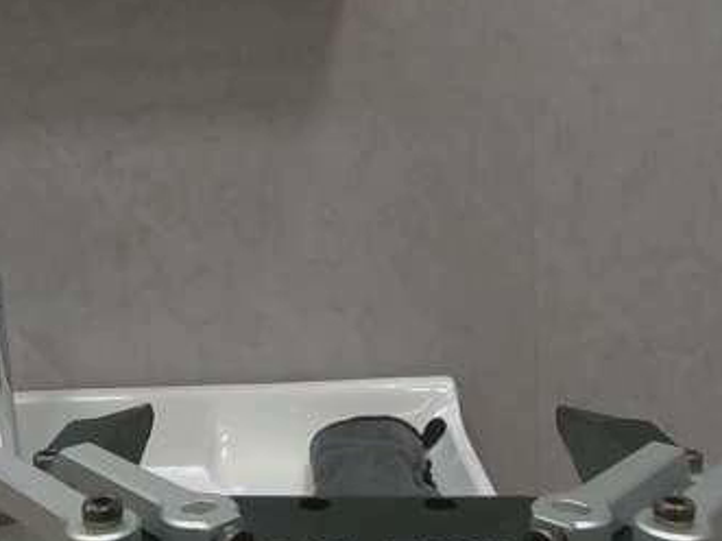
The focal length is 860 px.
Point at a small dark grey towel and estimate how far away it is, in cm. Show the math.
Position in the image: (361, 454)
Opposite edges: (310, 457), (426, 457)
Size in pixels = 426 − 310 = 116 px
Actual size ≈ 9.1 cm
Depth = focal length × actual size / size in pixels = 860 × 9.1 / 116 = 67.5 cm
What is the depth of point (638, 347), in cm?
80.7
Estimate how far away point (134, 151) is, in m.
0.772
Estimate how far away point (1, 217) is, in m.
0.775
